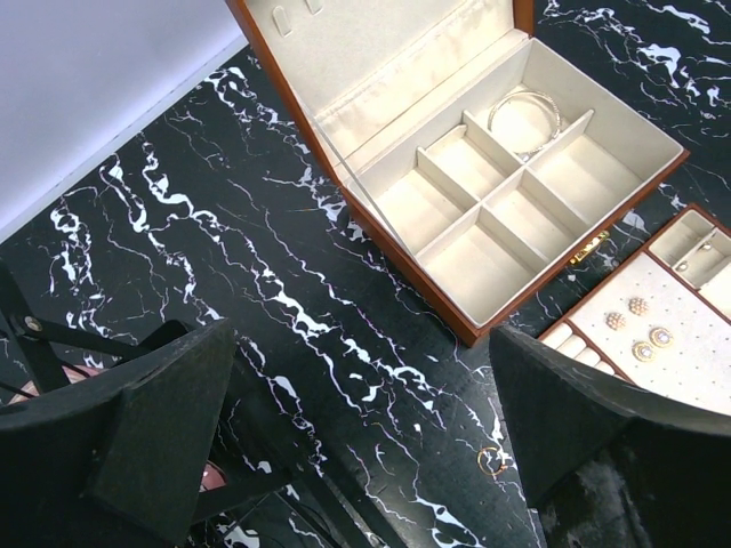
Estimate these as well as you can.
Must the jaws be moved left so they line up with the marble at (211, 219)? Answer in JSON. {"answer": true}
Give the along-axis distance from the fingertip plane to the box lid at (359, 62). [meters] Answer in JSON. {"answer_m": 0.266}
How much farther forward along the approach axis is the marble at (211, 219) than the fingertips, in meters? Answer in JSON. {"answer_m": 0.262}
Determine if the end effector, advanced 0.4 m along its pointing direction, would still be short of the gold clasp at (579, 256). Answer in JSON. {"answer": false}
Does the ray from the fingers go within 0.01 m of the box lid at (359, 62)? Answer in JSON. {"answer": false}
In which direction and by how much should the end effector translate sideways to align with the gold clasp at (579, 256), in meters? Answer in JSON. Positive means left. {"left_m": -0.171}
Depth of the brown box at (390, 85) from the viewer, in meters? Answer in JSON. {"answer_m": 0.368}
